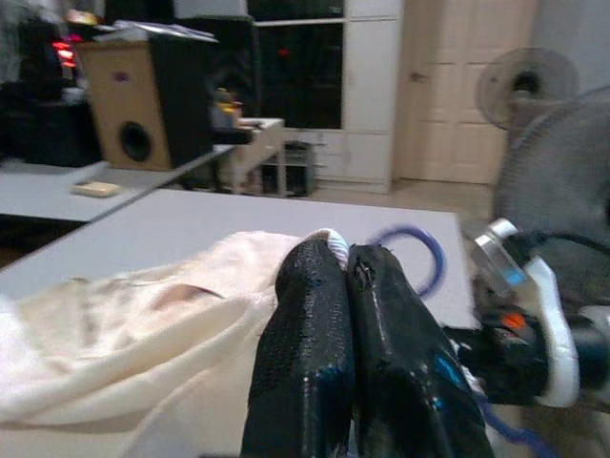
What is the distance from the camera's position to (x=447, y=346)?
0.064 meters

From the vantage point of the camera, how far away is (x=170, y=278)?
20.57 inches

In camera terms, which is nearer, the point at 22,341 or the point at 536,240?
the point at 536,240

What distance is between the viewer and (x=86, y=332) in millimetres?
424

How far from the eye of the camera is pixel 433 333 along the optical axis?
0.065m

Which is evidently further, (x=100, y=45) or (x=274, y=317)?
(x=100, y=45)

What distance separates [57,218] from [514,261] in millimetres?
878

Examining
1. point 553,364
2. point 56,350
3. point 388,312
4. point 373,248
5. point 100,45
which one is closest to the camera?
point 388,312

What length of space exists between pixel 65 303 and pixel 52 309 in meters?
0.014

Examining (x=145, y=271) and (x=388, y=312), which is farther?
(x=145, y=271)

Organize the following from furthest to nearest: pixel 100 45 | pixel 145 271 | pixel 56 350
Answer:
pixel 100 45, pixel 145 271, pixel 56 350

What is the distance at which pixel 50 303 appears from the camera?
480mm

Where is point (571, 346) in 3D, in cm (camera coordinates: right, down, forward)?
(16.9, 7.3, 24.8)

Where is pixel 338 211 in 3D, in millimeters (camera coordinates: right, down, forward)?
(65, -47, 838)

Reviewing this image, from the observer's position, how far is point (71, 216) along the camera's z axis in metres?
0.832

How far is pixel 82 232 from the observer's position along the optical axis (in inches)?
30.11

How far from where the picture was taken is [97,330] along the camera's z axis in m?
0.424

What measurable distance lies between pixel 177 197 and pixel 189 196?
2.6 cm

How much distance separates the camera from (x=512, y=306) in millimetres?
273

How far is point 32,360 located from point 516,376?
45.1cm

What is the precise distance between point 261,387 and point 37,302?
0.545 m

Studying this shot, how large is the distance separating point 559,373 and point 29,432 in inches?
14.94

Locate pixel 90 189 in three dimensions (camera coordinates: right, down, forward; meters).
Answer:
(-0.511, -0.103, 0.901)
